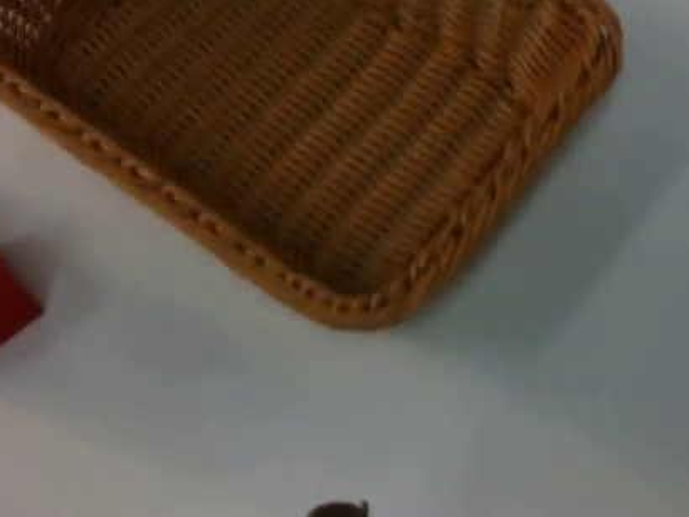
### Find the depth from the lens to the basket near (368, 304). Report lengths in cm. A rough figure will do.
Approximately 40 centimetres

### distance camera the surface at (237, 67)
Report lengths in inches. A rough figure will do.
Approximately 21 inches

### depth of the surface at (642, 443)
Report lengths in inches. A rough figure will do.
Approximately 17 inches

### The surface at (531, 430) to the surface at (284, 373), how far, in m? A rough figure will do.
Approximately 0.11 metres

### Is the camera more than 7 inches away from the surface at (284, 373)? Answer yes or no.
Yes

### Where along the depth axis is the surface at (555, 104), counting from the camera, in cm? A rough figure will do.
Approximately 43 centimetres

